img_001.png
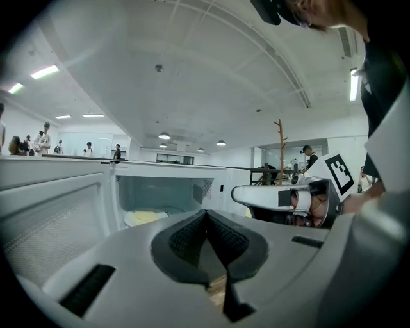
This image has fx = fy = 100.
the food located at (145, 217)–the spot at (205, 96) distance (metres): 3.82
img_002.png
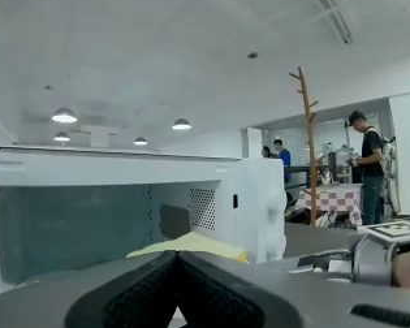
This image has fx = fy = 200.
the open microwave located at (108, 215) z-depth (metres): 0.40
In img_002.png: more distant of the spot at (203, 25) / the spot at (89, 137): spot at (89, 137)
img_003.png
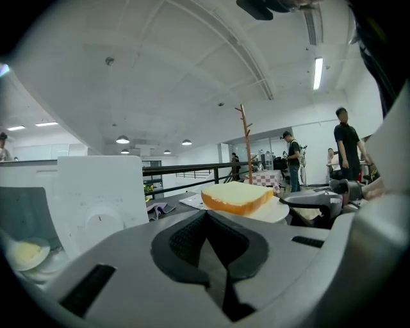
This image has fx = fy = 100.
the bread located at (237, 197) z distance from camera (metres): 0.15
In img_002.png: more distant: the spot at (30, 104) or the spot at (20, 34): spot at (30, 104)
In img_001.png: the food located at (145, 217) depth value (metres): 0.28
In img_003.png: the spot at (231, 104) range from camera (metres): 3.67
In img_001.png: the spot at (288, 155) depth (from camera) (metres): 3.99
